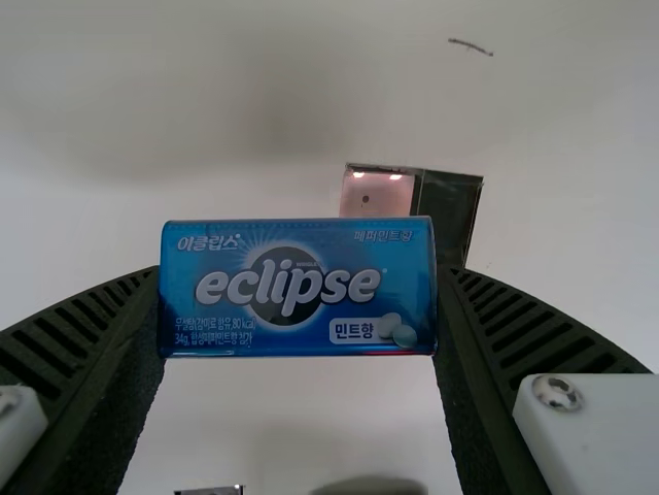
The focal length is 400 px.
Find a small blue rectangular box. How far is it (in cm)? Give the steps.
Position in the image: (323, 286)
Endpoints: (159, 288), (436, 285)
Apparent span = √((436 - 159)² + (288 - 285)²) = 277 px
Actual span ≈ 7.3 cm
Distance = focal length × actual span / apparent span = 400 × 7.3 / 277 = 10.5 cm
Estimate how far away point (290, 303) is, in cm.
10.4
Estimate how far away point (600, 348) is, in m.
0.078
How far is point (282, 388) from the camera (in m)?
0.209
